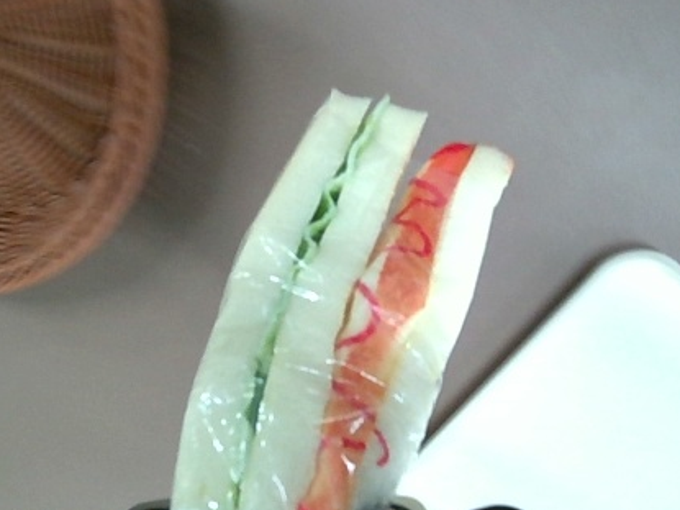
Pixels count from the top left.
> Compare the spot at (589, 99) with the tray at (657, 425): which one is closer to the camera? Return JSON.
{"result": "spot at (589, 99)"}
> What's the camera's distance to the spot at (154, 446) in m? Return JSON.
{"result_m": 0.475}
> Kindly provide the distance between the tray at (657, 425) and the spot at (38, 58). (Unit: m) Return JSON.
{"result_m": 0.456}
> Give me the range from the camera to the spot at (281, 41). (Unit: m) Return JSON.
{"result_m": 0.369}
